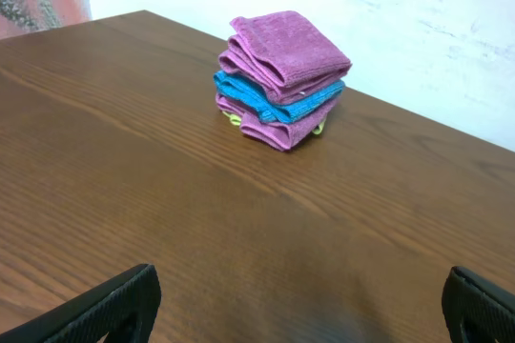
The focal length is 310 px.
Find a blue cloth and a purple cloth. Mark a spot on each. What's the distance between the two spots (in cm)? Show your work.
Blue cloth: pixel (236, 87), depth ≈ 36.3 cm
Purple cloth: pixel (280, 52), depth ≈ 35.2 cm
Gap across the image ≈ 6.4 cm
Depth gap = 36.3 - 35.2 = 1.1 cm
Straight-line distance = √(gap across the image² + depth gap²) = √(6.4² + 1.1²) = 6.5 cm
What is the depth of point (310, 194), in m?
0.350
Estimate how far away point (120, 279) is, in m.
0.080
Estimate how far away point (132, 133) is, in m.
0.356
